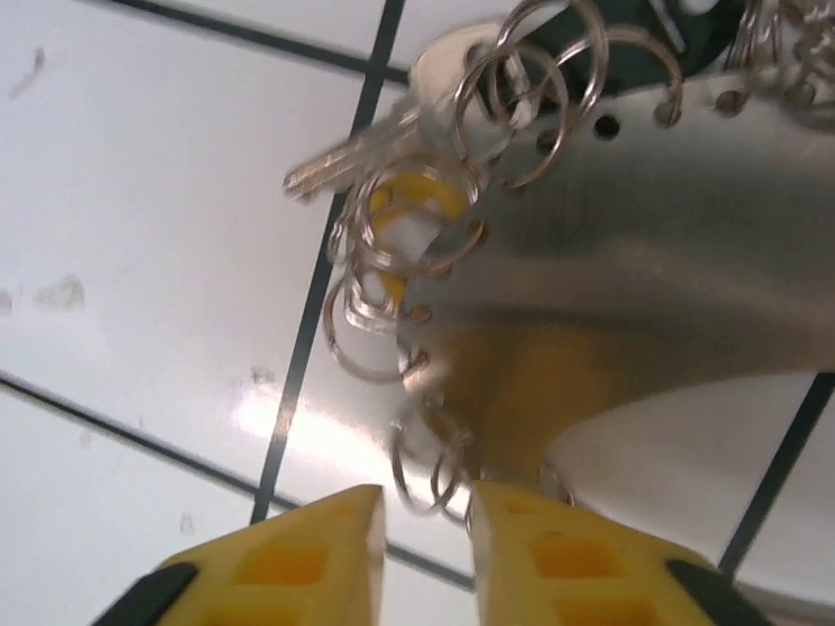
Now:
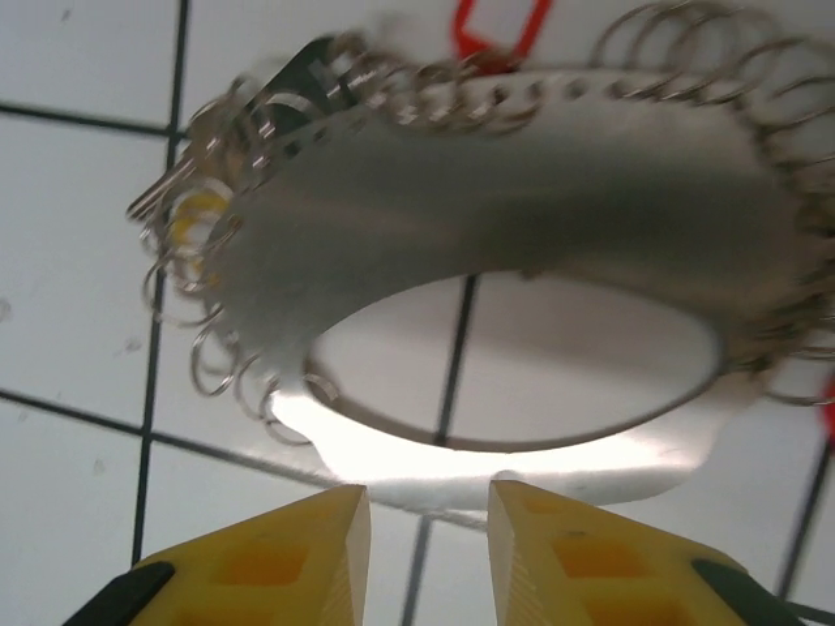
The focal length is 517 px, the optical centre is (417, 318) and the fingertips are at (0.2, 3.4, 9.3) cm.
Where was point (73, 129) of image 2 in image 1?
[206, 39]
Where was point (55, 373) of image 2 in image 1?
[139, 391]
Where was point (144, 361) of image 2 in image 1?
[275, 400]
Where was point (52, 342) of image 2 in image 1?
[140, 349]
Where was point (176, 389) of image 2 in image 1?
[317, 444]
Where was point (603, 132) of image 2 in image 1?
out of view
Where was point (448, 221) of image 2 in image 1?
out of view
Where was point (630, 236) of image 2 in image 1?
out of view
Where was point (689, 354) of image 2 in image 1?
out of view
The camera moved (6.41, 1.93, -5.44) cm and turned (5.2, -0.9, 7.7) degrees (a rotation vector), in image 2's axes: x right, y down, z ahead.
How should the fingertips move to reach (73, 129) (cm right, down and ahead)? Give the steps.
Same point in image 1: (206, 39)
Lens distortion: small
Without the rotation = (206, 39) rotated by (-5.2, 0.9, -7.7) degrees = (193, 127)
Shift in x = 193 − 73 = 120 px
Pixels from centre = 193 − 417 = -224 px
Depth = (focal length × move right − pixels from centre × move ahead) / shift = (517 × 6.41 − (-224) × (-5.44)) / 120 = (3313.97 − 1218.56) / 120 = 2095.41 / 120 = 17.5 cm
Right of the camera = (x − centre x) × depth / focal length = (73 − 417) × 17.5 / 517 = -11.6 cm
Down from the camera = (y − centre y) × depth / focal length = (129 − 318) × 17.5 / 517 = -6.4 cm
From the fingertips = (right, down, depth) − fingertips = (-11.6, -6.4, 17.5) − (0.2, 3.4, 9.3) = (-11.8, -9.8, 8.2) cm
Between the fingers? no
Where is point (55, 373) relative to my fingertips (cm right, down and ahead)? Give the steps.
Same point in image 1: (139, 391)
Lens distortion: small
Without the rotation = (139, 391) rotated by (-5.2, 0.9, -7.7) degrees = (159, 475)
Shift in x = 159 − 55 = 104 px
Pixels from centre = 159 − 417 = -258 px
Depth = (focal length × move right − pixels from centre × move ahead) / shift = (517 × 6.41 − (-258) × (-5.44)) / 104 = (3313.97 − 1403.52) / 104 = 1910.45 / 104 = 18.4 cm
Right of the camera = (x − centre x) × depth / focal length = (55 − 417) × 18.4 / 517 = -12.9 cm
Down from the camera = (y − centre y) × depth / focal length = (373 − 318) × 18.4 / 517 = 2.0 cm
From the fingertips = (right, down, depth) − fingertips = (-12.9, 2.0, 18.4) − (0.2, 3.4, 9.3) = (-13.1, -1.4, 9.1) cm
Between the fingers? no
